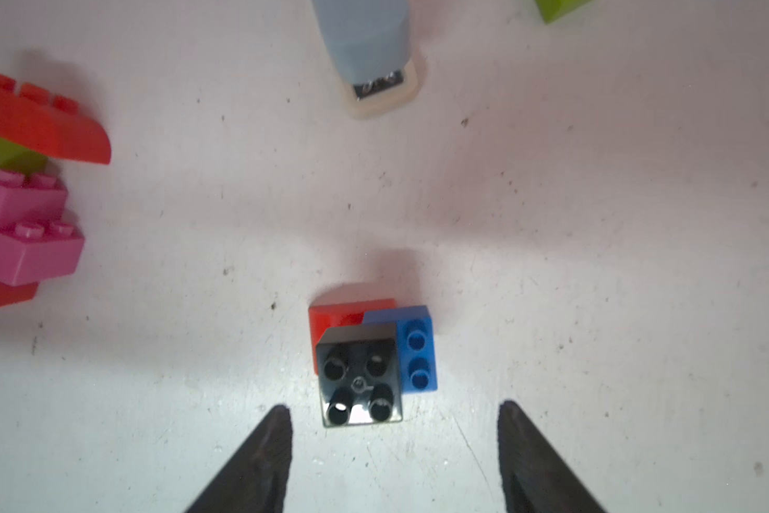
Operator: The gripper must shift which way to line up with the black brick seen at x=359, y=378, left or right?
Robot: left
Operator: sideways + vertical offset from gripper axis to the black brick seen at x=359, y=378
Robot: left: 1.7 centimeters and down: 2.6 centimeters
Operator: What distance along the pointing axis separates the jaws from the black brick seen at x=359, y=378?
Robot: roughly 3.6 centimeters
